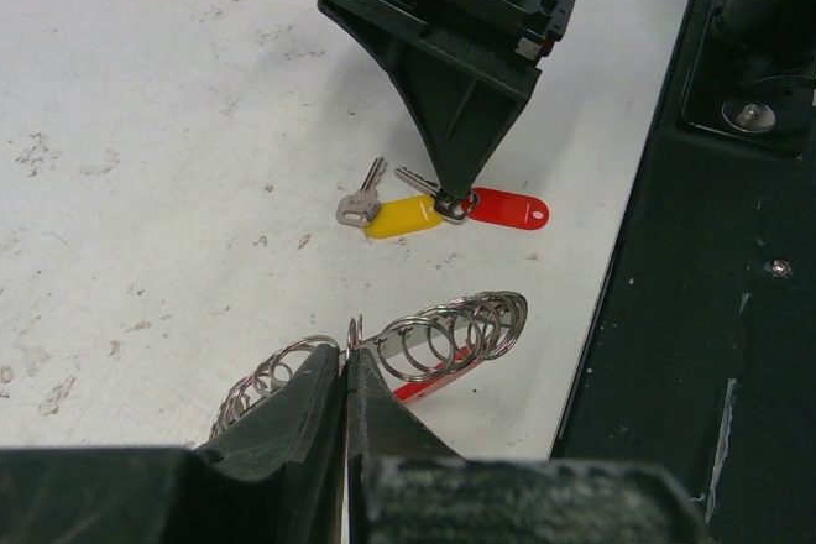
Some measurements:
Question: Hey, is the hand aimed at the red-tagged key at x=511, y=209 to within about 47 mm? Return a boolean.
Answer: False

Question: Hey, is the hand aimed at the bare silver key at x=357, y=205 to within about 30 mm? Return a boolean.
Answer: False

Question: If the gripper moves 60 mm in the direction it points, is it still short of the red-tagged key at x=511, y=209, or not? Return a boolean.
Answer: True

Question: In gripper-forward terms, how far away is the bare silver key at x=357, y=205 from the tips?
Answer: 152 mm

